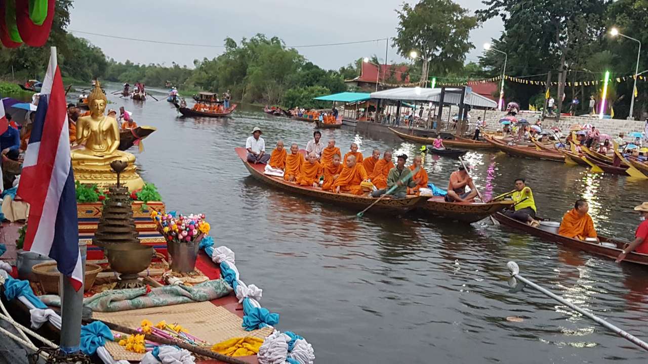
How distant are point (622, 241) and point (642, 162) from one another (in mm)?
17980

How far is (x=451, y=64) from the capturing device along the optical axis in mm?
57156

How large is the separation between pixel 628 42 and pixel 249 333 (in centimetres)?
3878

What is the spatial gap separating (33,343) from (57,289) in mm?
787

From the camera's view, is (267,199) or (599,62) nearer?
(267,199)

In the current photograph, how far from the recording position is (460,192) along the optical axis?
45.3 feet

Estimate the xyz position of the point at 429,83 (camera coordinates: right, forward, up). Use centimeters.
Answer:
(1007, 5825, 939)

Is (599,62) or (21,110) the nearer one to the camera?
(21,110)

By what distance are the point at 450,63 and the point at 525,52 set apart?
11926 mm

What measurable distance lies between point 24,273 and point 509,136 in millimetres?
35263

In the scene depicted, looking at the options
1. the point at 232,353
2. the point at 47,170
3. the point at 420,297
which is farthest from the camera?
the point at 420,297

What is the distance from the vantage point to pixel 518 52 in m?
45.9

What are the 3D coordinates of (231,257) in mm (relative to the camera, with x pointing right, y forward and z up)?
(-1121, 7410, -912)

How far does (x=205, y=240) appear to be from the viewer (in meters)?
7.92

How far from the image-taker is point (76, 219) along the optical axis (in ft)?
11.3

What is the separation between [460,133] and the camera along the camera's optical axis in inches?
1483

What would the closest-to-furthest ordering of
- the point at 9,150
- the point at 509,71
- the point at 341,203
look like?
the point at 9,150 → the point at 341,203 → the point at 509,71

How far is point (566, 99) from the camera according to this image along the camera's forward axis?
1844 inches

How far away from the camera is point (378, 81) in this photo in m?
64.9

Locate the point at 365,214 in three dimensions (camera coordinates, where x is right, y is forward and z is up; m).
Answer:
(0.94, 13.80, -0.73)

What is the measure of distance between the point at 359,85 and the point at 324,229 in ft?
178

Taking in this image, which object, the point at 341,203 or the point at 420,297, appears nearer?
the point at 420,297

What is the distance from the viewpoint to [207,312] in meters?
5.83
